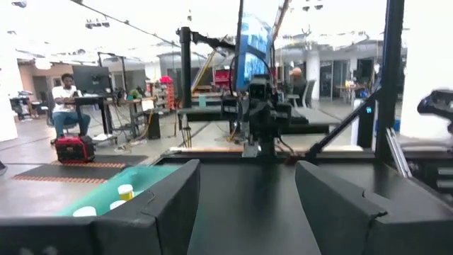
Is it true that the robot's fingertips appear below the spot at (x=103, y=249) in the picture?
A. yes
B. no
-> B. no
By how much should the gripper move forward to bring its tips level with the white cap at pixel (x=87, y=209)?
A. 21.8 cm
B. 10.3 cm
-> A. 21.8 cm
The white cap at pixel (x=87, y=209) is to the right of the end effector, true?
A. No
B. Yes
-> A. No
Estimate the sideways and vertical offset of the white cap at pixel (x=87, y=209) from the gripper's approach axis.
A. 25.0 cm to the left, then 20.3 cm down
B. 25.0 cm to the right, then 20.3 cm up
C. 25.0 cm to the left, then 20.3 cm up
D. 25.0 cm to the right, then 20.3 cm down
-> A. 25.0 cm to the left, then 20.3 cm down
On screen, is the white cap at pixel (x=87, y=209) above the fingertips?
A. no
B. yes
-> A. no
